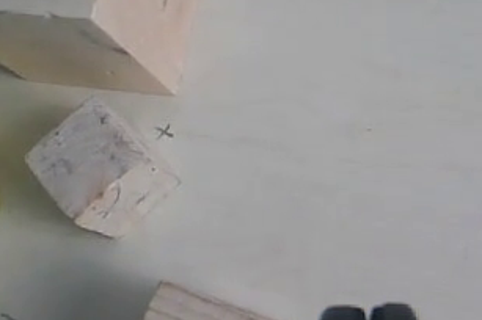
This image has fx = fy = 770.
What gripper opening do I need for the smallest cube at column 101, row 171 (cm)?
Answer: about 5.2 centimetres
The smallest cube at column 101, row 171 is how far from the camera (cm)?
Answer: about 31.5 centimetres
